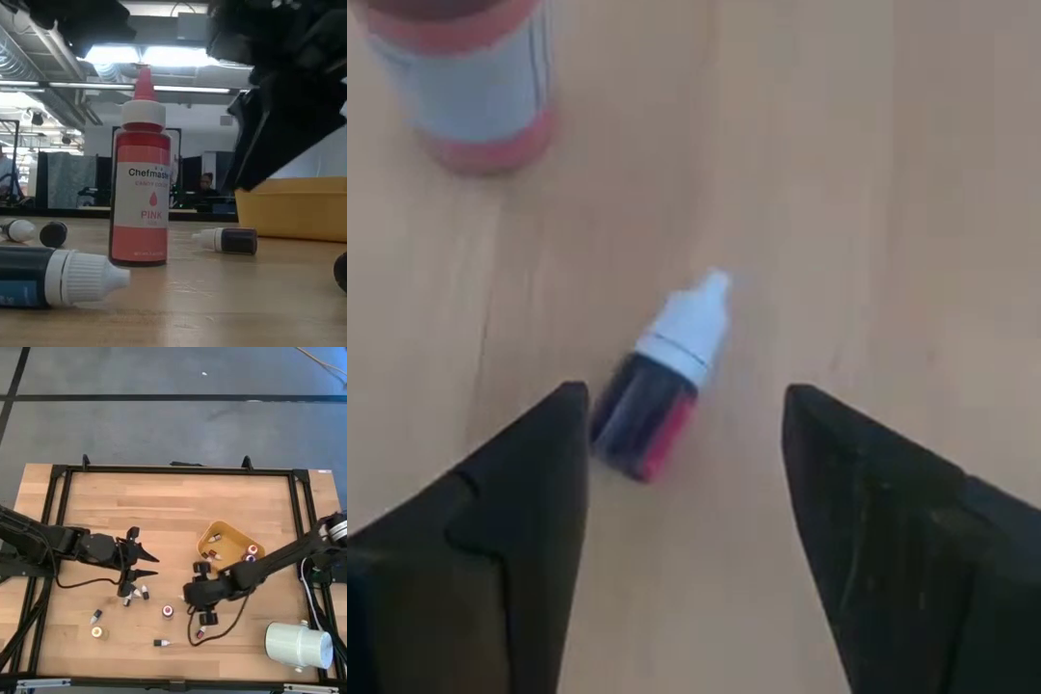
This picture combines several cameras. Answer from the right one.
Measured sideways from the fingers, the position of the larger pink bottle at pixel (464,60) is 4 cm to the left.
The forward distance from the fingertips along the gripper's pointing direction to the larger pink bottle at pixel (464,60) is 2 cm.
